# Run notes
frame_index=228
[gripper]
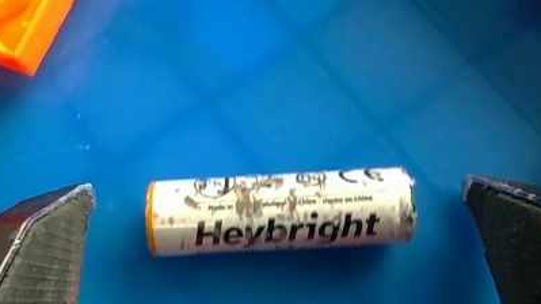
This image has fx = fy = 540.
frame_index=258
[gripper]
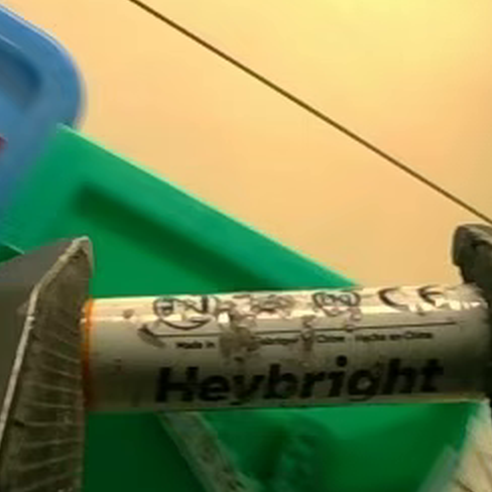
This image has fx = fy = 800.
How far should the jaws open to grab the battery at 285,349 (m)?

0.014 meters

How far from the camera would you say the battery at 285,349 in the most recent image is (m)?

0.094 meters

